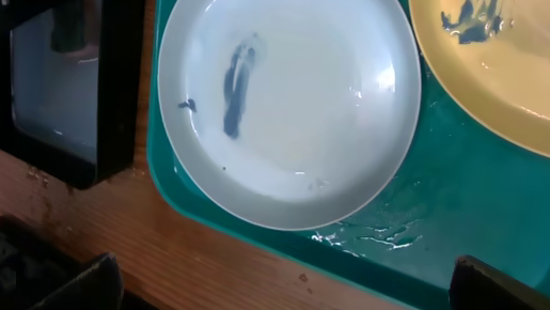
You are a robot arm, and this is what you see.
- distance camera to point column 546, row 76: 17 centimeters
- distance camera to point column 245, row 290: 29 centimeters
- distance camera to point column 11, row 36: 36 centimeters
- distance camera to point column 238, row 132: 26 centimeters
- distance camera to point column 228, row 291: 30 centimeters
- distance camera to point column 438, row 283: 22 centimeters
